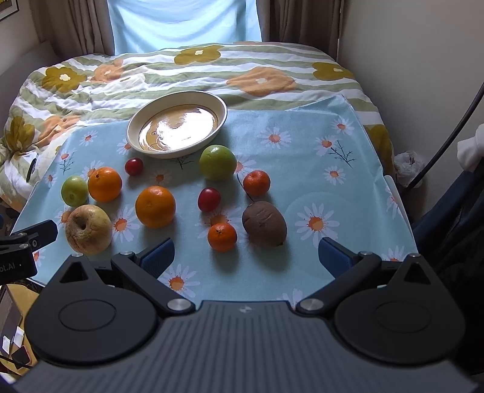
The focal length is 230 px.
Is the width of the brown fruit at (264, 223) too great for fingers that open to 2 cm?
A: Yes
B: No
A
To reach the brown fruit at (264, 223), which vertical direction in the picture must the daisy-print cloth at (302, 157) travel?
A: up
B: down
B
